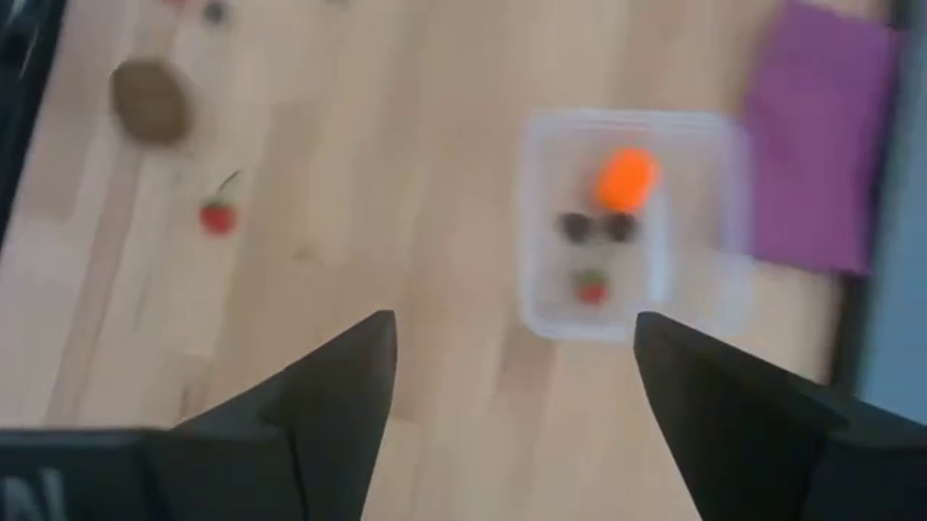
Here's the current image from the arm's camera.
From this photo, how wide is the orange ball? around 40 mm
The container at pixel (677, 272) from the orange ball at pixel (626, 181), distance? around 103 mm
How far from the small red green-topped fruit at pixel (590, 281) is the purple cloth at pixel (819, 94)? around 270 mm
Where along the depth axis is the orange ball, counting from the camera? around 372 mm
